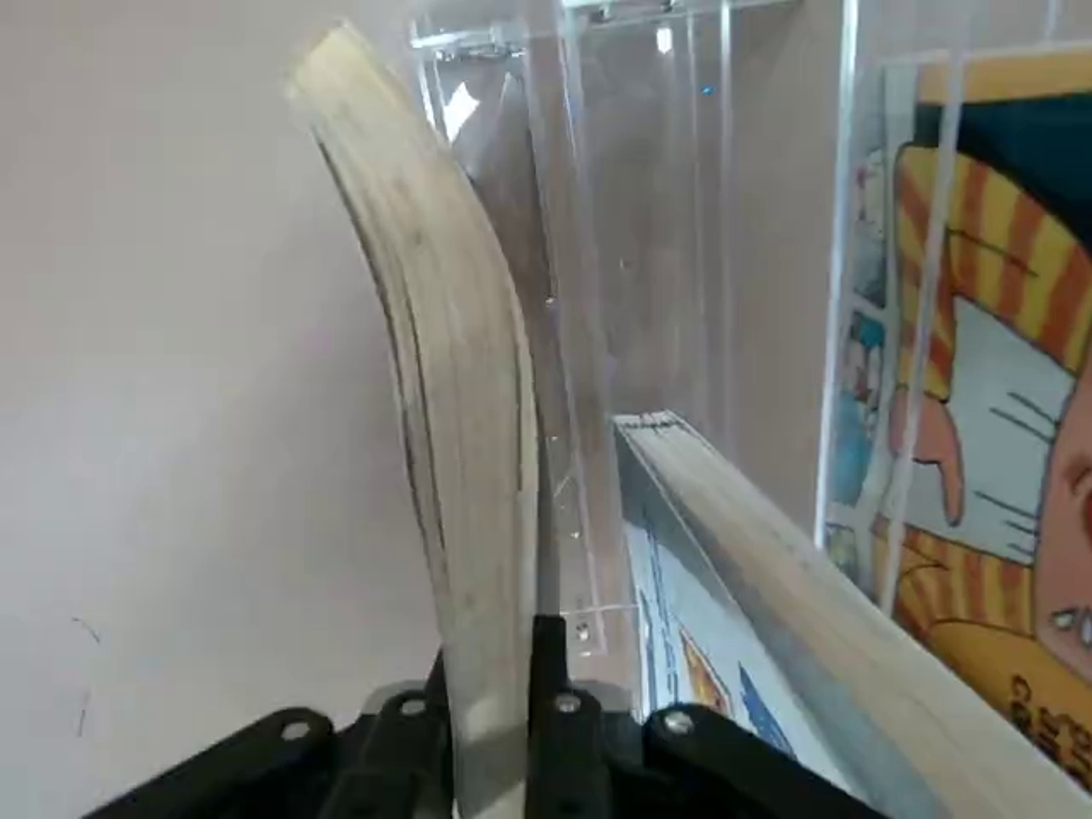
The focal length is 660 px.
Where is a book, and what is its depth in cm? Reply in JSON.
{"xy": [464, 391], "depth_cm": 11.0}
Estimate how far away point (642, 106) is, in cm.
28.0
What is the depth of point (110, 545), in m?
0.371
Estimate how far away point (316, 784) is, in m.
0.083
